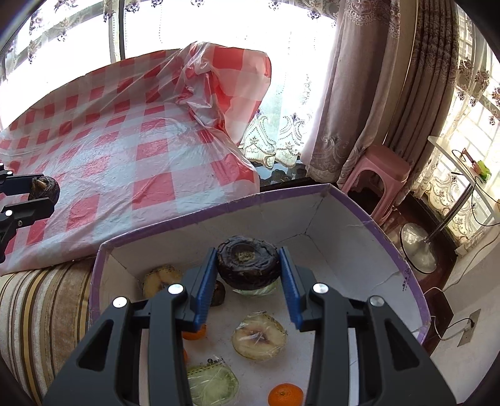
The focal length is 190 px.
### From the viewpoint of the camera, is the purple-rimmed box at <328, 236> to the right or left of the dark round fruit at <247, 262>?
Right

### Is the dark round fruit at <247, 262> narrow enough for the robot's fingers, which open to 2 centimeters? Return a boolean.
False

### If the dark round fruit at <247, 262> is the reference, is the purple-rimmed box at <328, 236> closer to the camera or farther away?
Farther

